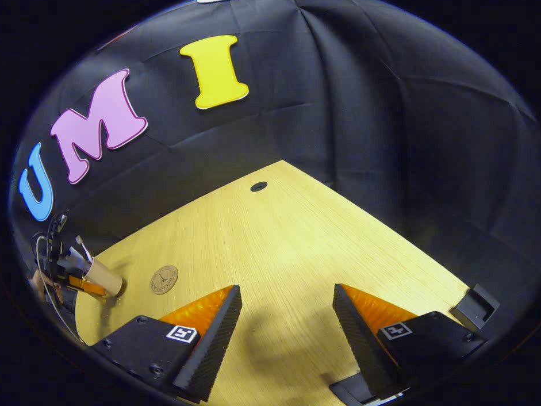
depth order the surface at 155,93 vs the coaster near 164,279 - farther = The surface at 155,93
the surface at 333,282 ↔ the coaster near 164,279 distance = 33.9 cm
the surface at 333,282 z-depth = 22.6 cm
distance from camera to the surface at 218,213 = 49.7 cm
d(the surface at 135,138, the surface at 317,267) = 61.2 cm
